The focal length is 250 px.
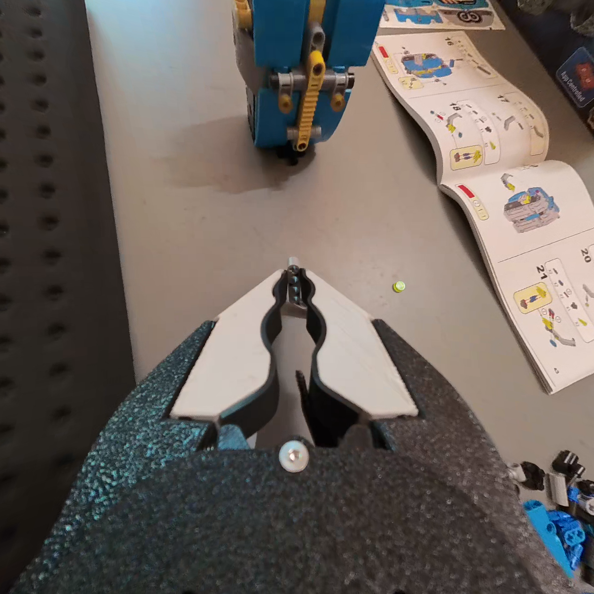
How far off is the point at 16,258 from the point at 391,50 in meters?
0.36

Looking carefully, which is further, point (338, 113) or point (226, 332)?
point (338, 113)

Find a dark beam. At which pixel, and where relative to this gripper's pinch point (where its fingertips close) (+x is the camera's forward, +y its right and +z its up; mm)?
[294, 287], offset (-3, -1, -9)

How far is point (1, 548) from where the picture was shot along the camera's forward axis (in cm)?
10.6

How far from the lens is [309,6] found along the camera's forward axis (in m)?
0.12

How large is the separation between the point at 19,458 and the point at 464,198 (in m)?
0.32

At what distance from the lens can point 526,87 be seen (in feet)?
0.90

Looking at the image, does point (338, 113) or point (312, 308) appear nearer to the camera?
point (312, 308)

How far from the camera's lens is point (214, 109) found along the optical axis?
0.21 m

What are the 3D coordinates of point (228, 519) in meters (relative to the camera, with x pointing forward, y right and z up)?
(0.043, -0.012, -0.038)

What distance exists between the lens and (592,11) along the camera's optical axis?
0.24 m

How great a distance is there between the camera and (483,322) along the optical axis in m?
0.19

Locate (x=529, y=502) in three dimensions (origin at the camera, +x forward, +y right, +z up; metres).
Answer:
(0.161, 0.150, -0.132)

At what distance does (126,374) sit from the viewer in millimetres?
138

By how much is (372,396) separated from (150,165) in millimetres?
213

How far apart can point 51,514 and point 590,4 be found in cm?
56.9

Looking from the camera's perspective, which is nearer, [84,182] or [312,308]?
[312,308]

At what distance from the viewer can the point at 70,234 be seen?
5.69 inches
